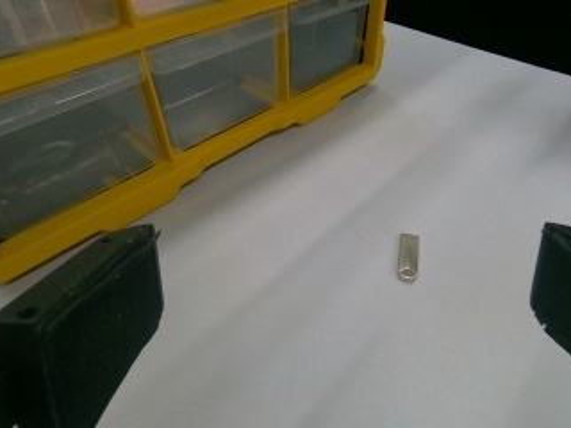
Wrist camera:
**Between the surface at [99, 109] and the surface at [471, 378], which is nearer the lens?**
The surface at [471, 378]

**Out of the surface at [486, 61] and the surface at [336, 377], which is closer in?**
The surface at [336, 377]

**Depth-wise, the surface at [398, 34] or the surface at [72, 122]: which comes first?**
The surface at [72, 122]

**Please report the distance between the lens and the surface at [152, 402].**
19.1 cm

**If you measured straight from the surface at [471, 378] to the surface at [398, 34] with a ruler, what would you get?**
48.9 cm

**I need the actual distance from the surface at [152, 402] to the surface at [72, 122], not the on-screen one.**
16.1 cm

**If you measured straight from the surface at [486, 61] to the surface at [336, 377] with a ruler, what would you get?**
45.0 cm

